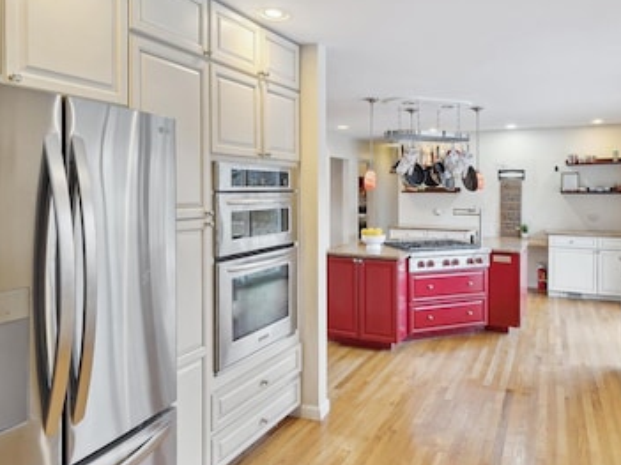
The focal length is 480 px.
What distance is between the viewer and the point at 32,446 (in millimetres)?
1326

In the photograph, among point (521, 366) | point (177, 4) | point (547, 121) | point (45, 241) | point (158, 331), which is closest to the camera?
point (45, 241)

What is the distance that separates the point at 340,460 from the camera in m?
2.60

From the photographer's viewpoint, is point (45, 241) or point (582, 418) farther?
point (582, 418)

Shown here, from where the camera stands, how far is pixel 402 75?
12.0 feet

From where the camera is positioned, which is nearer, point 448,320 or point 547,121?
point 448,320

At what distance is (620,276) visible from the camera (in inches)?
223

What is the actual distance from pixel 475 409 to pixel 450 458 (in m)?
0.65

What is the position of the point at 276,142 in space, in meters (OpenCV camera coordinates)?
(-0.17, -0.51, 2.70)

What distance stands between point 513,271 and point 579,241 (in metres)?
1.97

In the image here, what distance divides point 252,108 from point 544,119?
4549 millimetres

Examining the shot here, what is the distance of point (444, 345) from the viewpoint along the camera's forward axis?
449 cm

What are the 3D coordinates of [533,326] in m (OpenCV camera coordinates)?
(2.41, 1.01, 4.93)

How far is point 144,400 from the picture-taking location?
1.67 metres

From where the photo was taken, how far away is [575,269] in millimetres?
5952

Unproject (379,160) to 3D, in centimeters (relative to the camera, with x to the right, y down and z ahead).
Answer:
(122, -126, 806)

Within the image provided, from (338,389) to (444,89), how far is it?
2.70m

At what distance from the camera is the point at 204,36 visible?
2.21m

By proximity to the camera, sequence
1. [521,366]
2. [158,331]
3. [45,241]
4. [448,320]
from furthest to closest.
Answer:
[448,320] → [521,366] → [158,331] → [45,241]

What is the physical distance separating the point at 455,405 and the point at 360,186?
5575 millimetres

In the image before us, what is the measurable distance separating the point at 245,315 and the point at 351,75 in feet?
7.16

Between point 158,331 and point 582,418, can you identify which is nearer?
point 158,331

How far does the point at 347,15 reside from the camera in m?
2.42
